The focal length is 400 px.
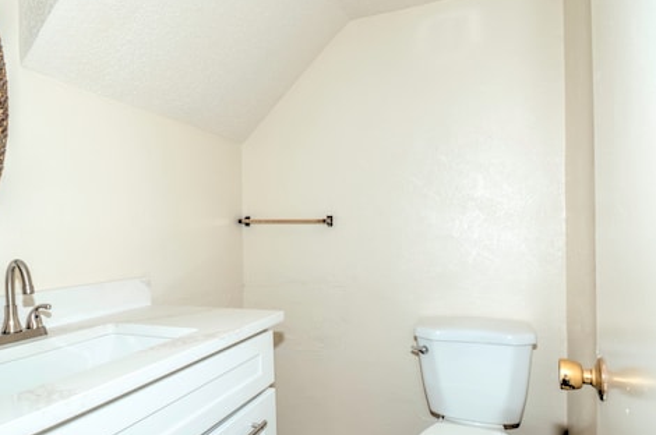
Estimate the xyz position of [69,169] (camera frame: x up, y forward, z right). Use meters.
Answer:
(0.14, 1.22, -0.78)

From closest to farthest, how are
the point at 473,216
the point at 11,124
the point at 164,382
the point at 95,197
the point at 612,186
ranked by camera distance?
the point at 612,186 < the point at 164,382 < the point at 11,124 < the point at 95,197 < the point at 473,216

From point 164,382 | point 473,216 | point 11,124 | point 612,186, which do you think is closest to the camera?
point 612,186

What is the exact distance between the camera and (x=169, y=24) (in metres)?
1.31

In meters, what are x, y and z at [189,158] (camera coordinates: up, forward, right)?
(0.25, 1.72, -0.59)

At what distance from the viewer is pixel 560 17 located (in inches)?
65.9

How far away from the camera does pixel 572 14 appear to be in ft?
5.01

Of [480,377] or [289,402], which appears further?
[289,402]

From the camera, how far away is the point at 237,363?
3.42 feet

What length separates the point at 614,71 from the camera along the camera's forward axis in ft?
2.09

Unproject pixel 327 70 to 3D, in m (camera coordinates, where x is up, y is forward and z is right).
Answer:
(0.71, 2.01, 0.00)

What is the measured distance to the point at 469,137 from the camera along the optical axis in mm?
1770

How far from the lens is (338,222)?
76.6 inches

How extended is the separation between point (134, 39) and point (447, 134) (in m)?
1.25

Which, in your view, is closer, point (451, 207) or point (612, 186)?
point (612, 186)

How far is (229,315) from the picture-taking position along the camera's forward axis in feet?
3.89

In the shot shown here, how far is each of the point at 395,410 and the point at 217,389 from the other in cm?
114

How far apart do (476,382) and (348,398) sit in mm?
654

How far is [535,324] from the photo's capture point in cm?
163

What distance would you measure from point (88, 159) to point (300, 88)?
3.54 feet

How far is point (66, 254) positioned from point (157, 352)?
574 millimetres

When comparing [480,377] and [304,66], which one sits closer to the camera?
[480,377]

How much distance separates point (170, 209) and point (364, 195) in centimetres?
86
